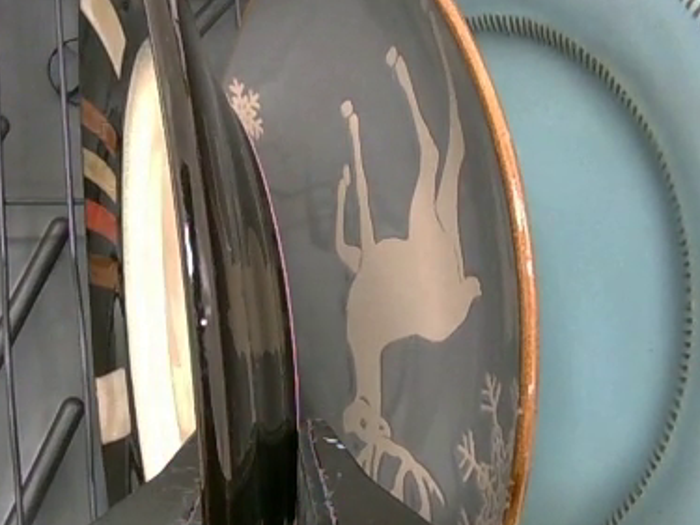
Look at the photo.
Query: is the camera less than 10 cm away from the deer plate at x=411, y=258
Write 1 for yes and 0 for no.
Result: 0
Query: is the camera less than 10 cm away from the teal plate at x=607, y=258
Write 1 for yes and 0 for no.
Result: 0
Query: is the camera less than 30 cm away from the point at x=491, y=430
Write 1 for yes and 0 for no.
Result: 1
